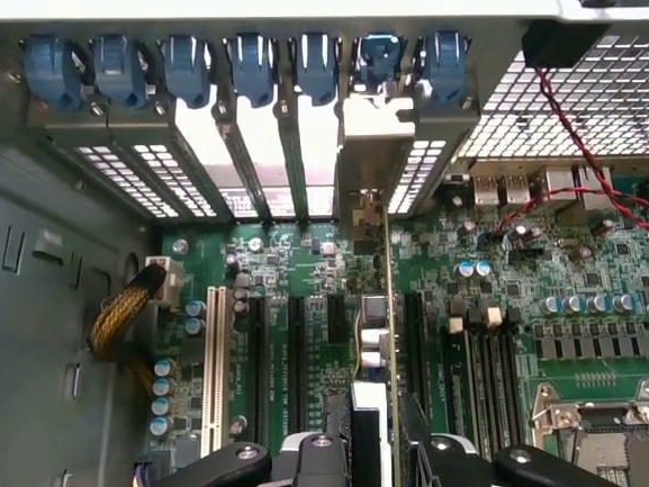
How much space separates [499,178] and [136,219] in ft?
0.65

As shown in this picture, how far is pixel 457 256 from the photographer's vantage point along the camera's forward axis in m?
0.24

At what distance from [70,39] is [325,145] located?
0.292 ft

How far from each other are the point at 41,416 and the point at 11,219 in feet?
0.23

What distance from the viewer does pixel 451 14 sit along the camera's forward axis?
107 mm

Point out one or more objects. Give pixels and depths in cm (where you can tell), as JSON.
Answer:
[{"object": "gpu", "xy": [372, 315]}, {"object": "CPU socket", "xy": [606, 443], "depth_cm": 21.9}, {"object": "green motherboard", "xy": [505, 304], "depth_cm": 23.9}]

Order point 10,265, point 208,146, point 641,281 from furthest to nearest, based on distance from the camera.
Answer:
1. point 641,281
2. point 208,146
3. point 10,265

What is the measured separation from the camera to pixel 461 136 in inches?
6.28

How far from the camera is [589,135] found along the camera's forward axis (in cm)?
20.2

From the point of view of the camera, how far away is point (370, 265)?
244mm

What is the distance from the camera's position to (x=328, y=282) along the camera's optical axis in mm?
242

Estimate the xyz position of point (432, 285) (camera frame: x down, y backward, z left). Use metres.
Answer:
(0.023, -0.241, -0.059)

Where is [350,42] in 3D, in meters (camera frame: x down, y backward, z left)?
(-0.064, -0.140, -0.008)

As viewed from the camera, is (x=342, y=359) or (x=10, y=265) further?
(x=342, y=359)

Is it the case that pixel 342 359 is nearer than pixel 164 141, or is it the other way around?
pixel 164 141

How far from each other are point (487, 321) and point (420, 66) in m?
0.13

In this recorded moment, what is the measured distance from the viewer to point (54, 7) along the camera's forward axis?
0.11 m

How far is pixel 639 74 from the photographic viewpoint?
0.16 meters
